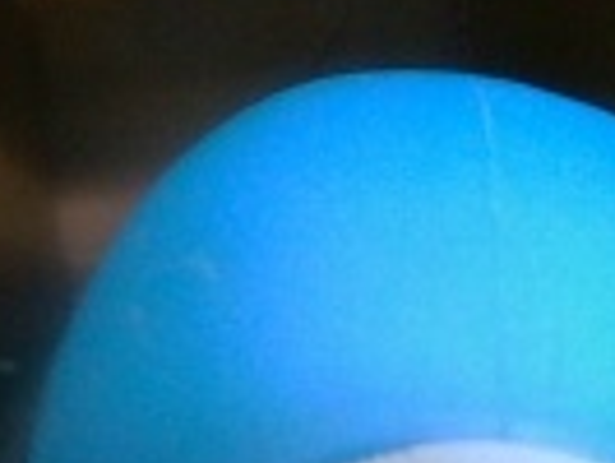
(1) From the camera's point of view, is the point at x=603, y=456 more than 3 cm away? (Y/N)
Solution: Y
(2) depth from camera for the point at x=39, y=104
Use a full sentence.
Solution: The distance between the lens and the point at x=39, y=104 is 8.1 in.
